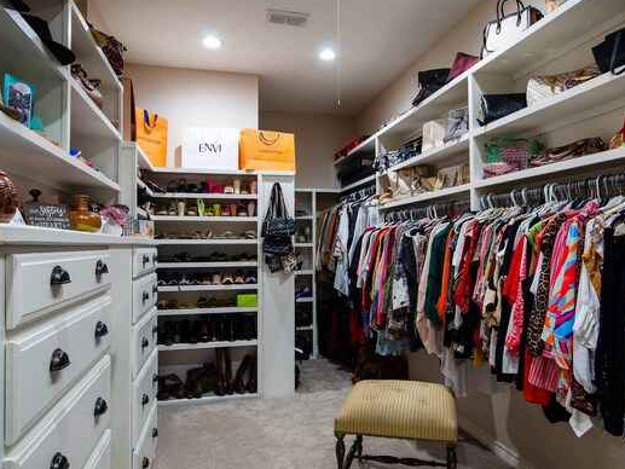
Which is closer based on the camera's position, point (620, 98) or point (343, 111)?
point (620, 98)

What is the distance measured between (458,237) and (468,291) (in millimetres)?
266

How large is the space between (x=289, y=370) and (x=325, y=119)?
9.48 ft

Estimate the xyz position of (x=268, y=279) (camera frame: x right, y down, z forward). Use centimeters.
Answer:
(-35, 37, 333)

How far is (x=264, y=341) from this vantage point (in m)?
3.31

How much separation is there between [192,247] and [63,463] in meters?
2.81

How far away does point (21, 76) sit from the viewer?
153cm

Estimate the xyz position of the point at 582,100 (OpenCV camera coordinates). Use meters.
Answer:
(1.05, -0.52, 1.53)

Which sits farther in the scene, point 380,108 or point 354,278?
point 380,108

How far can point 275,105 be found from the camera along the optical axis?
446 cm

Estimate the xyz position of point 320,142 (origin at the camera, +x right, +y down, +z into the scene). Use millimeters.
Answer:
(106, -1085, 4769)

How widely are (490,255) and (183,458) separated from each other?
1.96 m

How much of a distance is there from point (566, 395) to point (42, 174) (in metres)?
2.15

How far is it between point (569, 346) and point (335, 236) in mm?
2679

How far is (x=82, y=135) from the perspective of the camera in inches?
91.0

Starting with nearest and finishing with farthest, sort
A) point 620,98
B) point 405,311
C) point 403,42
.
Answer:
point 620,98
point 405,311
point 403,42

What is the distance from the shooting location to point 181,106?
354 cm

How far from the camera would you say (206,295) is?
3.59 m

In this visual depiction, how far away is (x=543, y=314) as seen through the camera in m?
1.33

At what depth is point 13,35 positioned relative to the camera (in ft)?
4.22

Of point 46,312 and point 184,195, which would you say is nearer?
point 46,312

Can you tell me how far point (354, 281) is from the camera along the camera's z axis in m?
3.11

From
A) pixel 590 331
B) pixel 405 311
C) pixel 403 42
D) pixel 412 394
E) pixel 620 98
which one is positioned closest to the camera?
pixel 590 331
